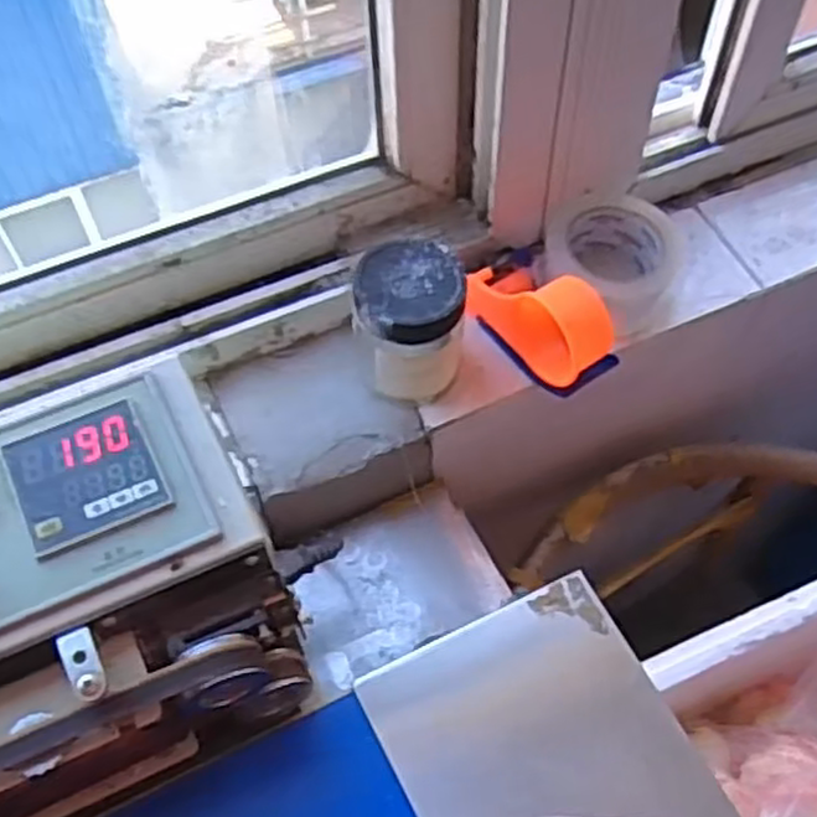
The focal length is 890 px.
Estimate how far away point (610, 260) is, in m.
0.722
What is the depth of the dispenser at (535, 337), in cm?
70.5
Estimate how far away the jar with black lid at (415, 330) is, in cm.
68.4
